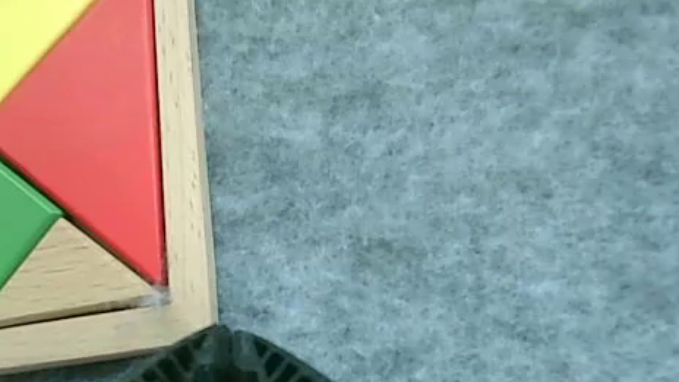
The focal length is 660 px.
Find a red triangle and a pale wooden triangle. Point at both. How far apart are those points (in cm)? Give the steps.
Red triangle: pixel (76, 125), depth ≈ 16.4 cm
Pale wooden triangle: pixel (68, 278), depth ≈ 15.2 cm
Gap in the image plane ≈ 3.7 cm
Depth gap = 16.4 - 15.2 = 1.2 cm
Straight-line distance = sqrt(gap in the image plane^2 + depth gap^2) = sqrt(3.7^2 + 1.2^2) = 3.9 cm
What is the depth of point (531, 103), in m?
0.15
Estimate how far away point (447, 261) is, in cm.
14.6
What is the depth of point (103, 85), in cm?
16.6
